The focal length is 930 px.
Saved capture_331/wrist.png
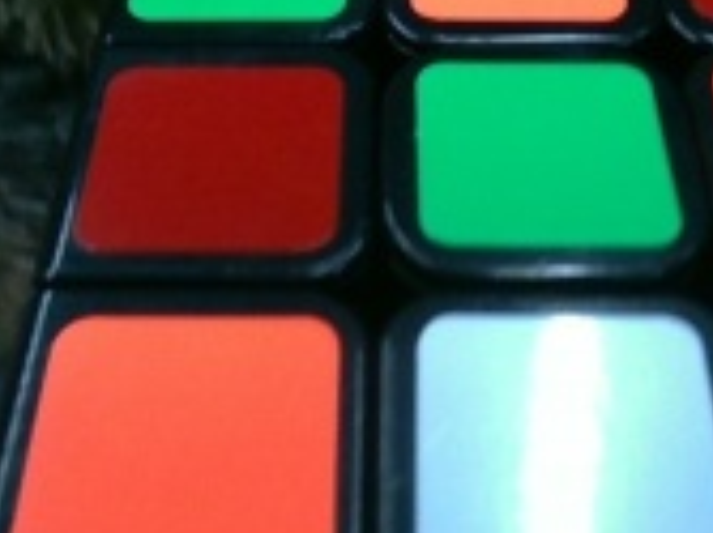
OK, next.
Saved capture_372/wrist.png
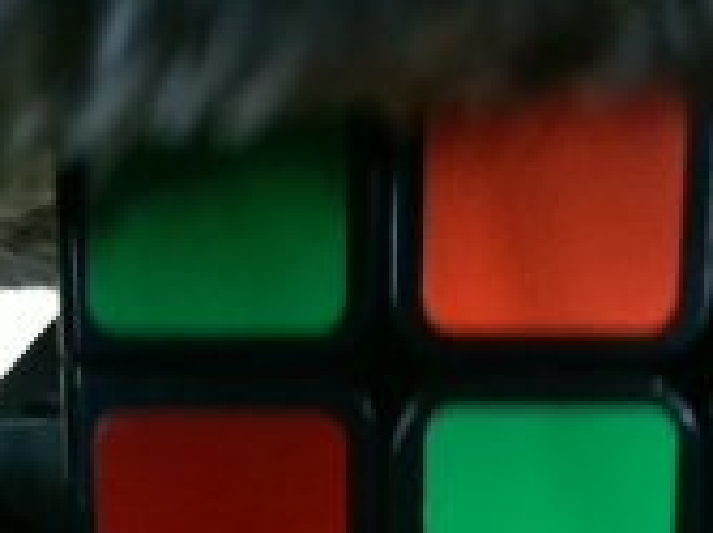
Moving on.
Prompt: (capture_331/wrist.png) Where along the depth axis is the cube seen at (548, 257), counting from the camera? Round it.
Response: Around 6 centimeters.

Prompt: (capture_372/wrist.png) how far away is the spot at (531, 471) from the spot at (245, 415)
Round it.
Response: approx 2 centimeters

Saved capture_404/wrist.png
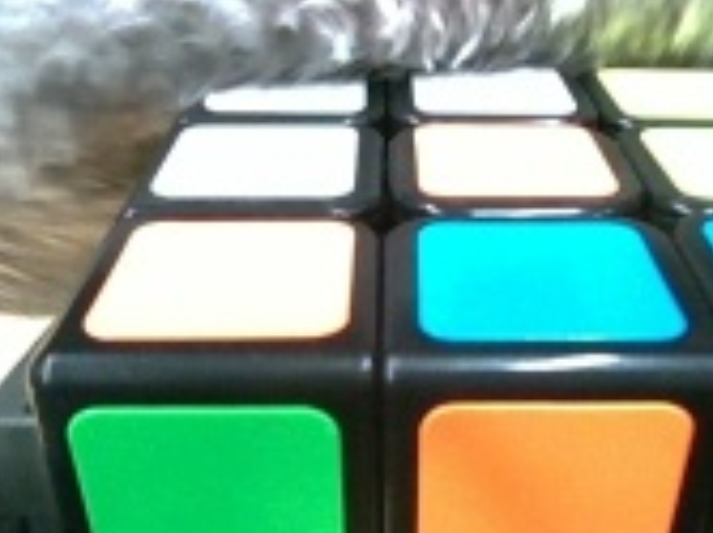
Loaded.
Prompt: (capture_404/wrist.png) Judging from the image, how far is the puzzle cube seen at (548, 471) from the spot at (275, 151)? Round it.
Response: Estimated: 4 centimeters.

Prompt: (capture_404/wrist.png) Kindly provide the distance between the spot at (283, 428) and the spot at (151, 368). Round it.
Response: Estimated: 1 centimeter.

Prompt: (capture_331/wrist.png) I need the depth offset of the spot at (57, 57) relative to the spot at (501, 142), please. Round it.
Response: My estimate is 2 centimeters.

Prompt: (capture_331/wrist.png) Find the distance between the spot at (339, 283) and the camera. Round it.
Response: It's about 6 centimeters away.

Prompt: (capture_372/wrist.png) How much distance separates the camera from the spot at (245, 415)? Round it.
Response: 7 centimeters or so.

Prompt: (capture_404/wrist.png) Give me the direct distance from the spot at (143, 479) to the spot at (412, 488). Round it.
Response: 2 centimeters or so.

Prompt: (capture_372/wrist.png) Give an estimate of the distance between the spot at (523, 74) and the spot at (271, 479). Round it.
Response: That's roughly 3 centimeters.

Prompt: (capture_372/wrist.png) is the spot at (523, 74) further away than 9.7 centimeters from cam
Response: No.

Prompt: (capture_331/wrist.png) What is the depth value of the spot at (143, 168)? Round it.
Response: The camera is 7 centimeters from the spot at (143, 168).

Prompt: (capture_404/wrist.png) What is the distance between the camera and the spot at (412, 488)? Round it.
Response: Maybe 6 centimeters.

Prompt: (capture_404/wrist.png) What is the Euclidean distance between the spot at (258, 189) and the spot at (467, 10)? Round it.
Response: ~3 centimeters

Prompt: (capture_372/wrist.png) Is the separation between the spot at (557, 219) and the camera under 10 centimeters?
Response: Yes.

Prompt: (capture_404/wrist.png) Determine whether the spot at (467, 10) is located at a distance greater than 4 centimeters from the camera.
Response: Yes.

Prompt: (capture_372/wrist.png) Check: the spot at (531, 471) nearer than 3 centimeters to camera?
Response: No.

